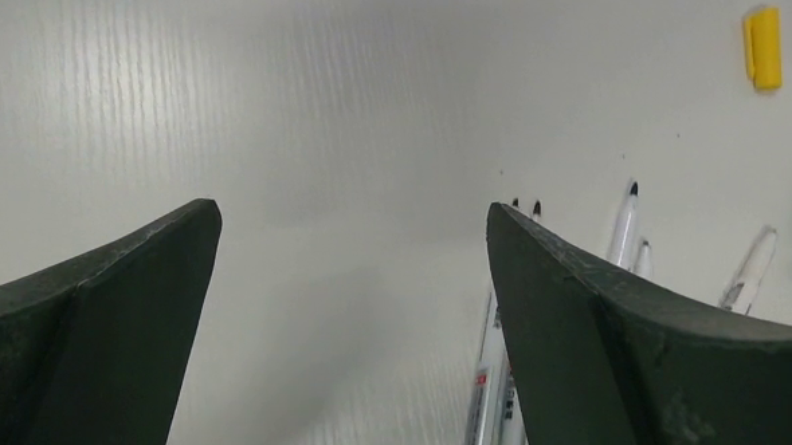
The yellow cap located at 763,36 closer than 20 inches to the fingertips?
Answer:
Yes.
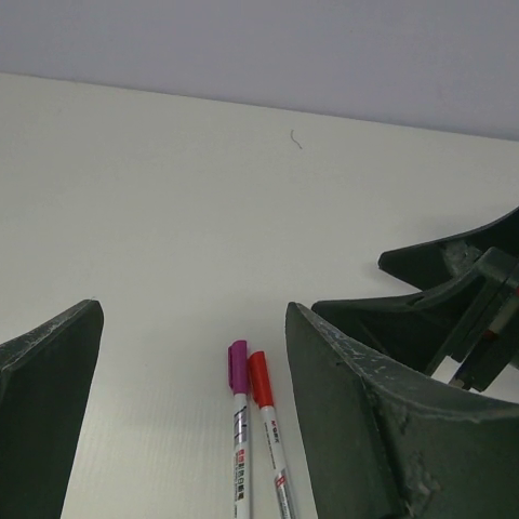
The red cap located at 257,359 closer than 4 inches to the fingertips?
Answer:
No.
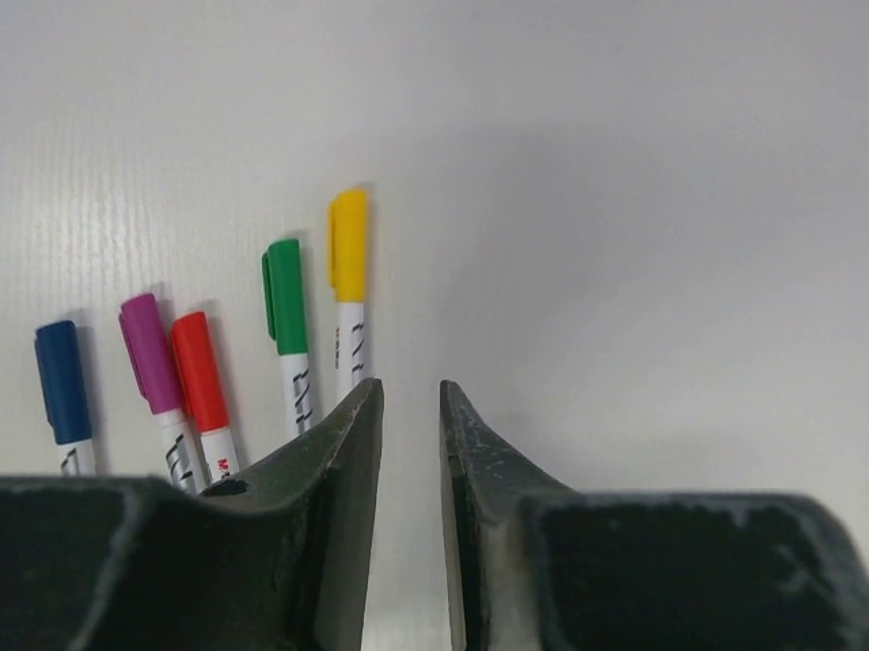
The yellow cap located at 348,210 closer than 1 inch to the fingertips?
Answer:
No.
